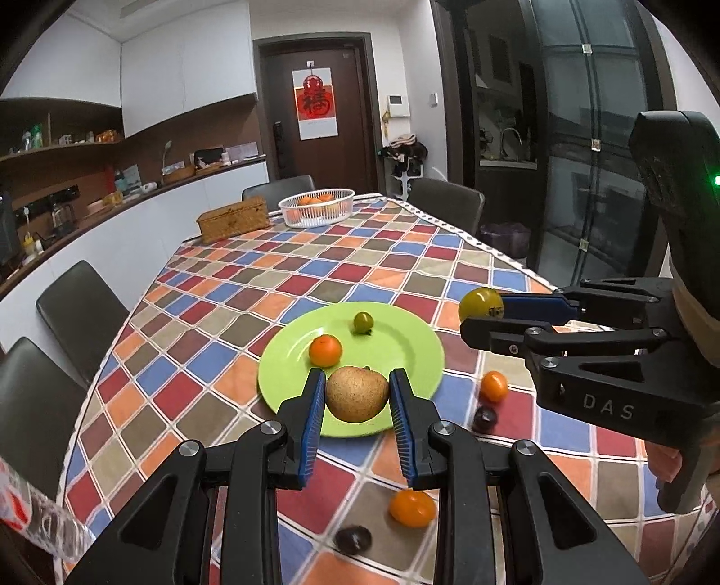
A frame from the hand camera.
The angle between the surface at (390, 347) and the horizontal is 3°.
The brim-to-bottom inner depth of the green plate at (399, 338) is 0.6 inches.
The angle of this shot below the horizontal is 31°.
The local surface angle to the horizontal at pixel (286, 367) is 20°.
